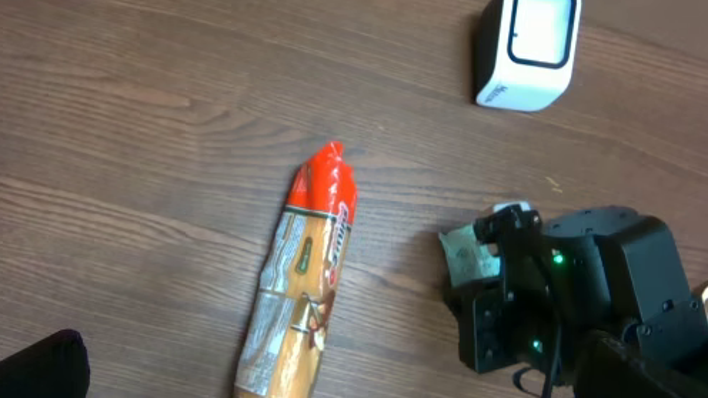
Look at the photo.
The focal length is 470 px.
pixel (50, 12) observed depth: 44 cm.
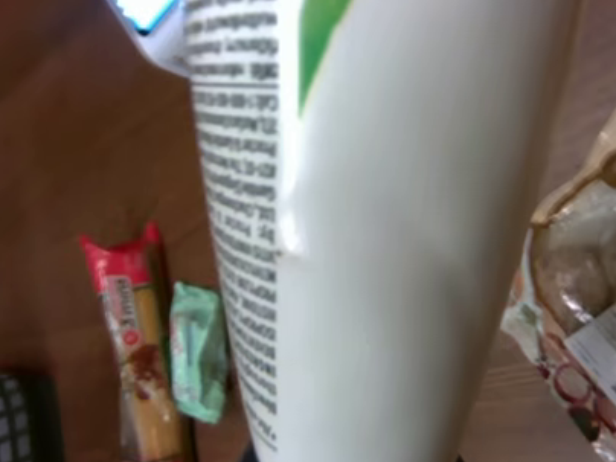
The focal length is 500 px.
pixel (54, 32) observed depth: 69 cm.
